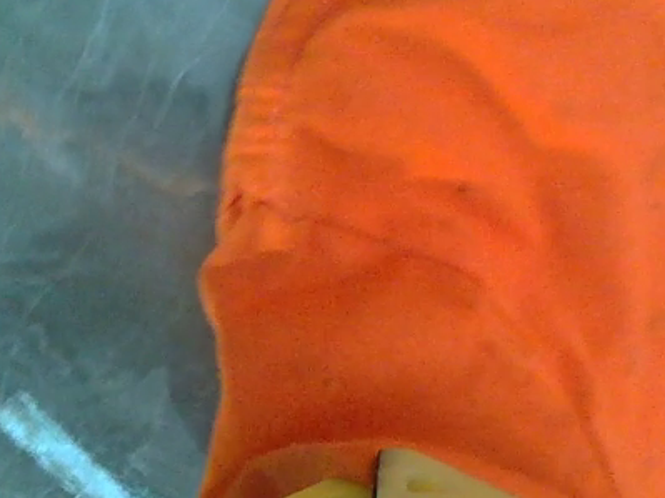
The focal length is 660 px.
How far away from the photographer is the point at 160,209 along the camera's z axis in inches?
5.95

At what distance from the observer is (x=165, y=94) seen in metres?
0.147

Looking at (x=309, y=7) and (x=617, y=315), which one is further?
(x=617, y=315)

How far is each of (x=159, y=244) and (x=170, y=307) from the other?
0.015 m

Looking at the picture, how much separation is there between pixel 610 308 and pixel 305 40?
113 millimetres

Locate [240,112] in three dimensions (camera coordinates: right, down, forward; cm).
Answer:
(-2.1, -3.1, 15.0)

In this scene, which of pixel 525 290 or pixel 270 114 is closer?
pixel 270 114

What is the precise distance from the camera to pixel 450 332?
0.166m

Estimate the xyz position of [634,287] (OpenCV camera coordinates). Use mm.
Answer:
(87, 11, 185)

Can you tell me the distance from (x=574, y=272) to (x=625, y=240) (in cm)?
1.8

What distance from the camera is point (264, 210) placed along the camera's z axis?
0.506 ft

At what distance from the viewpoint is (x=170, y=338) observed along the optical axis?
157mm

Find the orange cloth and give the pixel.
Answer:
(592, 145)

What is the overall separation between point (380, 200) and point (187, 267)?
0.161 ft

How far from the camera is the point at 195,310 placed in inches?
6.19

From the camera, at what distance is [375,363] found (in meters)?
0.155

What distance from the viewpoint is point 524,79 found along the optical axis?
16.7 cm
